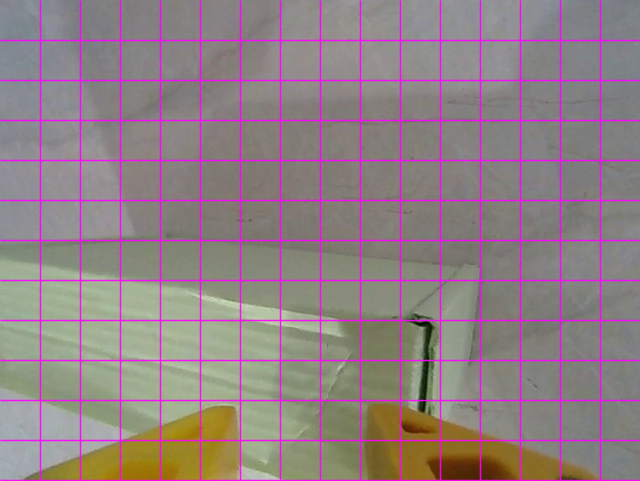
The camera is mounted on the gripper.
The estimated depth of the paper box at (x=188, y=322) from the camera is 4.5 inches.
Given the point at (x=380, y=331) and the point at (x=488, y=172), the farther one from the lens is the point at (x=488, y=172).
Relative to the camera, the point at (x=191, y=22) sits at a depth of 9.2 inches.
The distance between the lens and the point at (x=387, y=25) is 7.8 inches.
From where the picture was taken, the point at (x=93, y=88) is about 10.2 inches away.
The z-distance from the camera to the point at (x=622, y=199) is 6.7 inches.
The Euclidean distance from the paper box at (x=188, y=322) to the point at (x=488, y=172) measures 5.0 inches.
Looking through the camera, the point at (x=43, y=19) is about 10.7 inches away.
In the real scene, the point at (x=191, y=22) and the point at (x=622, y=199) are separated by 7.9 inches, point to point.
